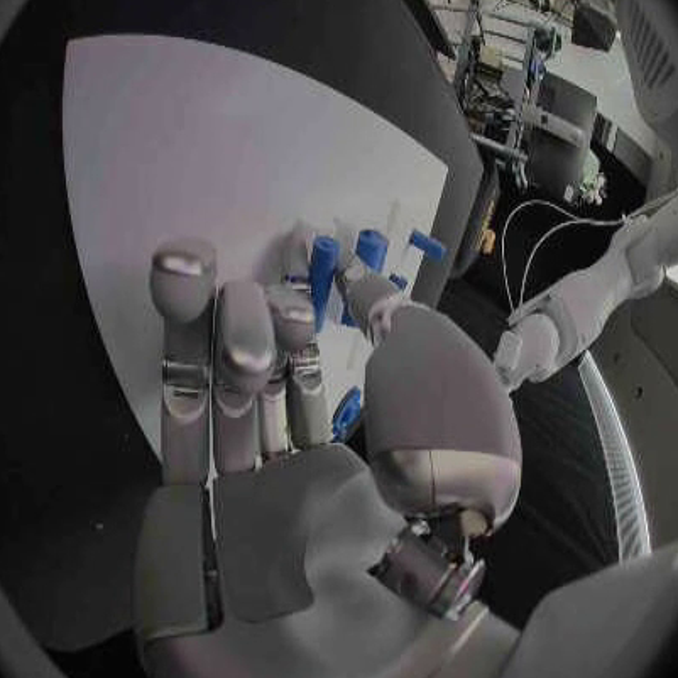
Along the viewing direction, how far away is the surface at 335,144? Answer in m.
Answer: Depth: 0.117 meters.
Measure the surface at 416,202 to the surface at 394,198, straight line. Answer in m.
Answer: Straight line: 0.059 meters.
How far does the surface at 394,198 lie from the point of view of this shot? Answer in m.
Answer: It's 0.195 meters away.
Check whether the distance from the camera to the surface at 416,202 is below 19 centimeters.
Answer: no
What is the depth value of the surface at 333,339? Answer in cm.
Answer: The surface at 333,339 sits about 22.4 centimeters away.
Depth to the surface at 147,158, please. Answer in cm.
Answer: The camera is 5.4 centimeters from the surface at 147,158.
